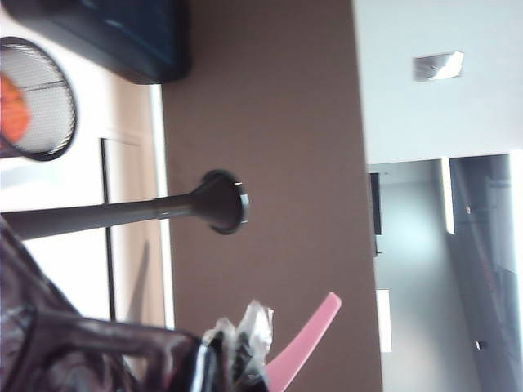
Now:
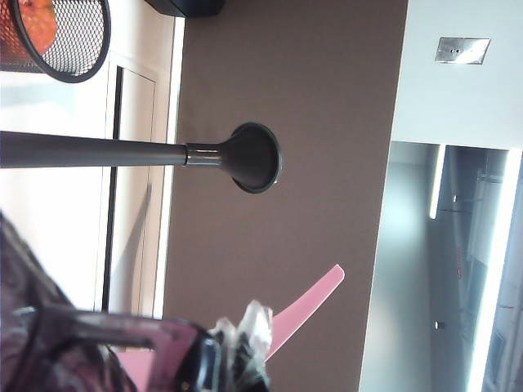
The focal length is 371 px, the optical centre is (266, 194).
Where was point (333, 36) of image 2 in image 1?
[296, 78]
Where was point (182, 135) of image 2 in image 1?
[171, 190]
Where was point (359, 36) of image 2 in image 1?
[321, 73]
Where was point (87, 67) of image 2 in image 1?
[60, 144]
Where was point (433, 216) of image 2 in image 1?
[451, 231]
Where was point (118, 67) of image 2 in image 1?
[101, 138]
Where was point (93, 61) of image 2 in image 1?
[66, 138]
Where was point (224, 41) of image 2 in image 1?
[199, 98]
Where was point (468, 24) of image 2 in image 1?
[441, 41]
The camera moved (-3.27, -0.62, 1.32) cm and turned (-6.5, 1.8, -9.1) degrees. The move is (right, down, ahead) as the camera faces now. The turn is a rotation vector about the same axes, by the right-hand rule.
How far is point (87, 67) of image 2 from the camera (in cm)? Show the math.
In image 1: (60, 144)
Lens distortion: small
Corrected for the turn = (60, 144) rotated by (6.5, -1.8, 9.1) degrees = (53, 64)
Disparity in x = 53 - 87 = -34 px
Pixels from centre = 53 - 266 = -213 px
Depth = (focal length * move right - pixels from centre * move ahead) / disparity = (371 * (-3.27) - (-213) * 1.32) / (-34) = (-1213.17 - (-281.16)) / (-34) = -932.01 / (-34) = 27.4 cm
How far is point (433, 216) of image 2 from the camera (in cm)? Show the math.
In image 1: (451, 231)
Lens distortion: small
Corrected for the turn = (451, 231) rotated by (6.5, -1.8, 9.1) degrees = (430, 216)
Disparity in x = 430 - 433 = -3 px, too small to triangulate
Depth ≈ 432.3 cm
